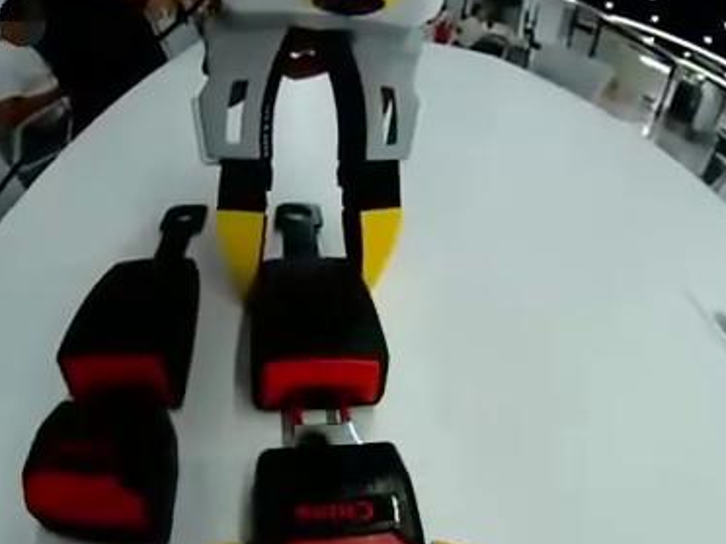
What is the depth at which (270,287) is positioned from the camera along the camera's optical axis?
17.1 cm

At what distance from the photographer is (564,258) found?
0.286 m

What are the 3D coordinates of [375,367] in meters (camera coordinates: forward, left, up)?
(0.149, -0.005, -0.035)

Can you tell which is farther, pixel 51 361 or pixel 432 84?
pixel 432 84

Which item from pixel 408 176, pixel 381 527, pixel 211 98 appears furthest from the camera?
pixel 408 176

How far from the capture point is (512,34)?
423.4cm

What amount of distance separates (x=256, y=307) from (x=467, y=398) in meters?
0.100

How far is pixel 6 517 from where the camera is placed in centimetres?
9.4

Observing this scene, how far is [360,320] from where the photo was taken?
159mm

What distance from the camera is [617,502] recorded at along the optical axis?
0.139 metres

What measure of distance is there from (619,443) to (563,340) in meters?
0.068

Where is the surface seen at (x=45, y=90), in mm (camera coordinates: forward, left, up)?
(1165, 1190, 796)

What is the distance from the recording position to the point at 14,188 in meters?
0.284

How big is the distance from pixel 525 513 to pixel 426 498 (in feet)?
0.140

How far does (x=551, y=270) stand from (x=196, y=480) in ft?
0.825

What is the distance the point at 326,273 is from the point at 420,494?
0.101 metres

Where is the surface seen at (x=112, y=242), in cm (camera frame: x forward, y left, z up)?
(23.2, 15.9, 2.5)

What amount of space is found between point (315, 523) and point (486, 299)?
167mm

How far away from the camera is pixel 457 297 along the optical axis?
22.9cm

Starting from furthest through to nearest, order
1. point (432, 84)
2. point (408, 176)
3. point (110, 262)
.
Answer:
point (432, 84)
point (408, 176)
point (110, 262)

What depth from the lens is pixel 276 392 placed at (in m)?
0.146

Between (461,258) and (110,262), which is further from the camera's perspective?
(461,258)

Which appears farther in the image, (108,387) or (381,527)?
(108,387)
